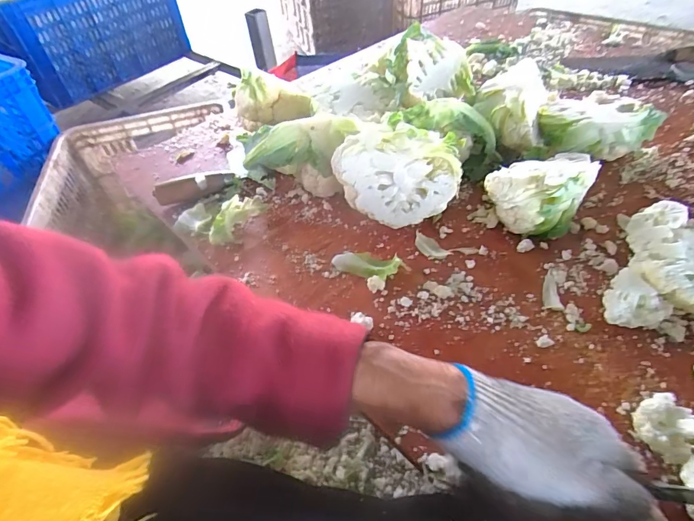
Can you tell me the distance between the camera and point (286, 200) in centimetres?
52.2

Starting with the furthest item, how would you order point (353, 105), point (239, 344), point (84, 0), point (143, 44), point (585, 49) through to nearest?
point (143, 44), point (84, 0), point (585, 49), point (353, 105), point (239, 344)

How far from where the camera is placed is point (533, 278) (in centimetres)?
41.1

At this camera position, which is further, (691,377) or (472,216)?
(472,216)

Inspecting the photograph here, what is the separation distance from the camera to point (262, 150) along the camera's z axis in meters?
0.48

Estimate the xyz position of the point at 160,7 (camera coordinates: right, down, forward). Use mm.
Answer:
(-551, -749, 1249)

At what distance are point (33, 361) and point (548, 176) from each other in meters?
0.41

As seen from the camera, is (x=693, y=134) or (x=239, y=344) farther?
(x=693, y=134)

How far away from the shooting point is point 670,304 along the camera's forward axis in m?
0.36

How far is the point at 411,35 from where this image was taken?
0.54m

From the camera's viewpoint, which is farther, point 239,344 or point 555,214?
point 555,214

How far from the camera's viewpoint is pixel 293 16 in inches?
64.78

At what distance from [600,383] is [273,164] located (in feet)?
1.27

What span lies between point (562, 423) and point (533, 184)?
0.23m

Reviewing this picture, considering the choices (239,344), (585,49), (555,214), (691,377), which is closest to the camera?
(239,344)

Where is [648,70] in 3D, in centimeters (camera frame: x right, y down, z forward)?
(47.0, -29.7, 65.9)

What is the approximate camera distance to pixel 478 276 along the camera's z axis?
41.9 cm

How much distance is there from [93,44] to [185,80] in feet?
0.82

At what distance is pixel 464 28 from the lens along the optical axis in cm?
87.4

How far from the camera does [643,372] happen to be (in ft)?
1.13

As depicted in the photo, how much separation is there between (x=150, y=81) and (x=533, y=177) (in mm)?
1591

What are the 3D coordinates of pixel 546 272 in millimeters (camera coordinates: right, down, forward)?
(196, 11, 414)

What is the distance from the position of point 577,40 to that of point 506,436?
2.657 ft
